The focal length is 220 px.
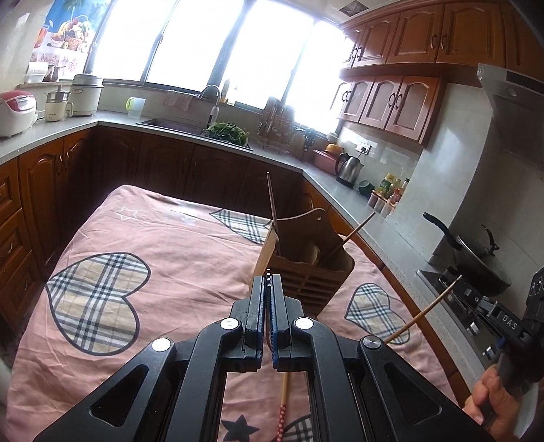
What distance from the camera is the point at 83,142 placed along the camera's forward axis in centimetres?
87.8

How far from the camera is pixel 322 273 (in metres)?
0.343

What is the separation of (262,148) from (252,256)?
4.172ft

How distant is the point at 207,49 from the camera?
1.480 meters

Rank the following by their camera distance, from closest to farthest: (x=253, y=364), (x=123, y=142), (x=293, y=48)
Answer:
(x=253, y=364), (x=123, y=142), (x=293, y=48)

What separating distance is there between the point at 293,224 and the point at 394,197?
3.575 feet

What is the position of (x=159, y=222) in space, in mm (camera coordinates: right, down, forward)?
(-261, 2, 465)

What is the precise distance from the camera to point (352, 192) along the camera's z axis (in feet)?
4.706

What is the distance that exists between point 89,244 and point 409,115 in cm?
141.5

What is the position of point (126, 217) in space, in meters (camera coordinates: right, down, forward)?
(-0.332, -0.010, 0.425)

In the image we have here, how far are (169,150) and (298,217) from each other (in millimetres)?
1137

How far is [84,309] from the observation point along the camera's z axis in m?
0.207

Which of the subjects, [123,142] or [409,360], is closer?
[409,360]

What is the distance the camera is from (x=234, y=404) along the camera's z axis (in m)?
0.197

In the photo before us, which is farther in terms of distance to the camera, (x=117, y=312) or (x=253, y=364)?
(x=117, y=312)

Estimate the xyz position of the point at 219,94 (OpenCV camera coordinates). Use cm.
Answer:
(-39.1, -96.9, 145.6)

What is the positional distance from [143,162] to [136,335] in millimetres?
1253

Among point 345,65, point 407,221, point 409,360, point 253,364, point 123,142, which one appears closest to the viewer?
point 253,364

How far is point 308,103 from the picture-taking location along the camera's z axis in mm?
1925

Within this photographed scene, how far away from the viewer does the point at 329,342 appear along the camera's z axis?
6.7cm

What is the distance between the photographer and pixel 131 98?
3.870 feet

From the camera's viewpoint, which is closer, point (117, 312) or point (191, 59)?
point (117, 312)

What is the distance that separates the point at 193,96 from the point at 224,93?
25.0 cm
